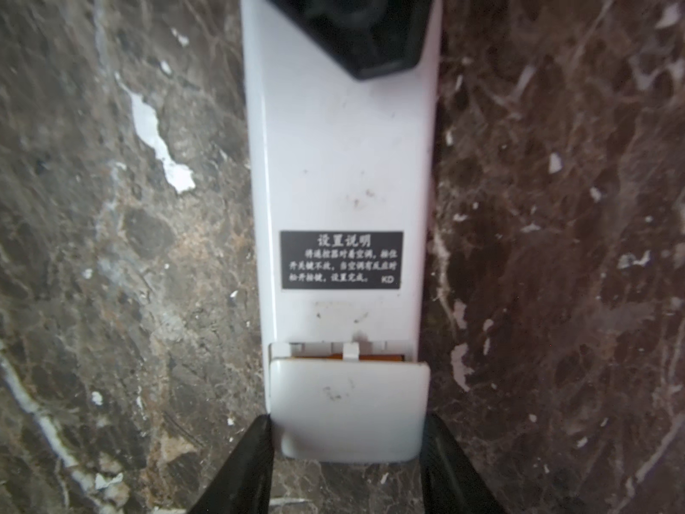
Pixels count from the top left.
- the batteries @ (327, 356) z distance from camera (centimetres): 9
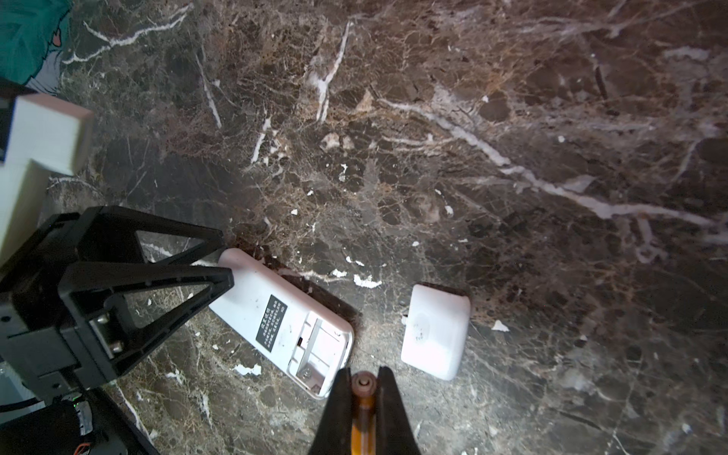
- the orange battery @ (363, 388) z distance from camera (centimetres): 8
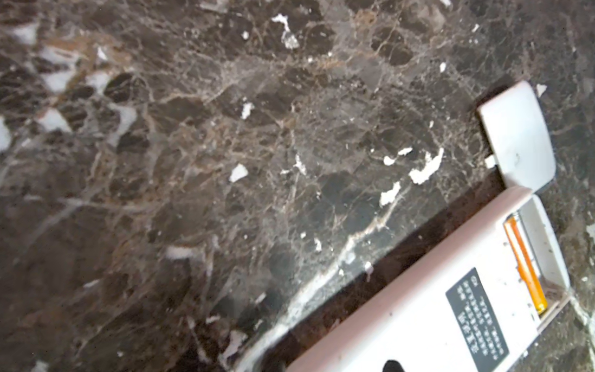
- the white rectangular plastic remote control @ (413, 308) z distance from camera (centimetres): 12
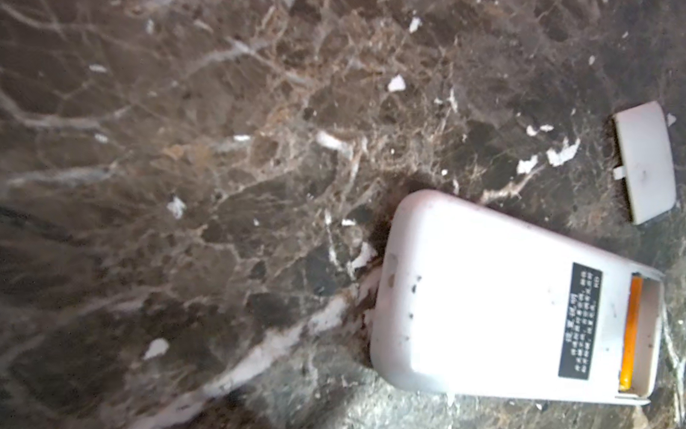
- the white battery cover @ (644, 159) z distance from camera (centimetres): 17
